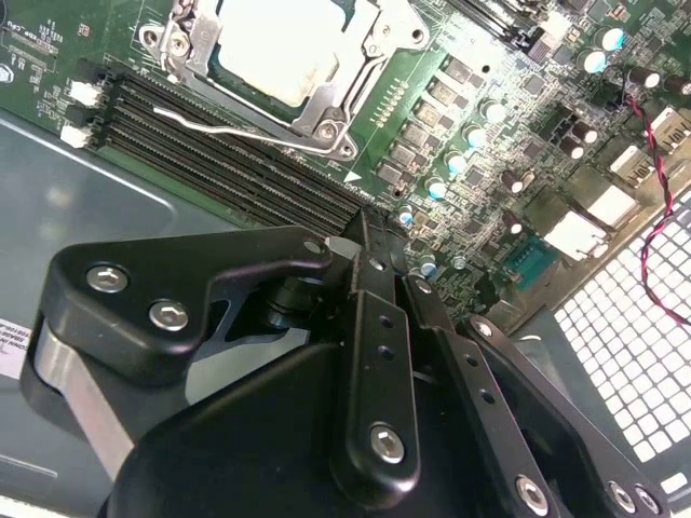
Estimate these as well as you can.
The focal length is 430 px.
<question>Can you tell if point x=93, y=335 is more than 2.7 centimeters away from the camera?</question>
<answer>yes</answer>
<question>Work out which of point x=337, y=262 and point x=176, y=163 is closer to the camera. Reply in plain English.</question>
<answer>Point x=337, y=262 is closer.</answer>
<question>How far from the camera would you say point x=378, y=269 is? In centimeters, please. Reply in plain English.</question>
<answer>Roughly 11.8 centimeters from the viewpoint.</answer>
